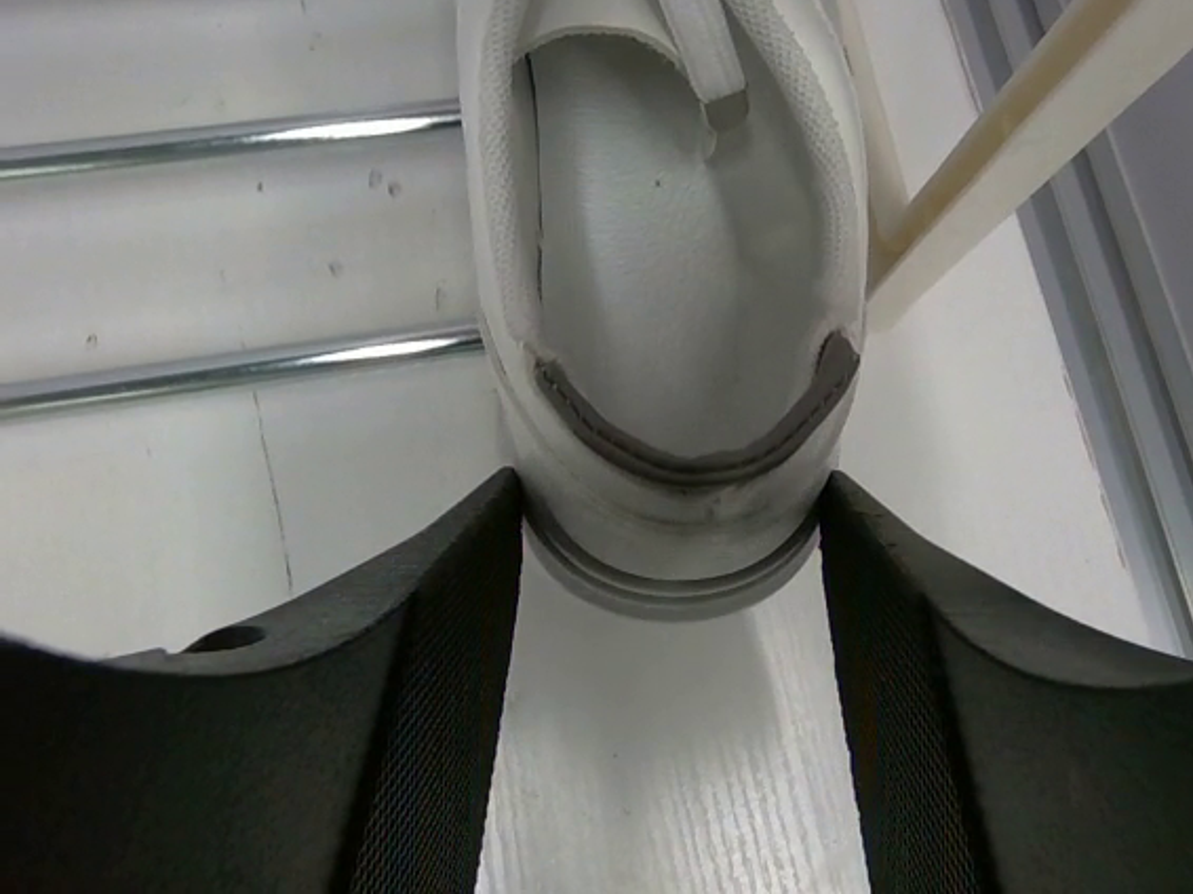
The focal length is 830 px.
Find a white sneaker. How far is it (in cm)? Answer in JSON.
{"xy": [662, 125], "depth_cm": 14.1}
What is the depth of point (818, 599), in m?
0.207
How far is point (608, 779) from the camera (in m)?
0.192
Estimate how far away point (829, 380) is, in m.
0.122
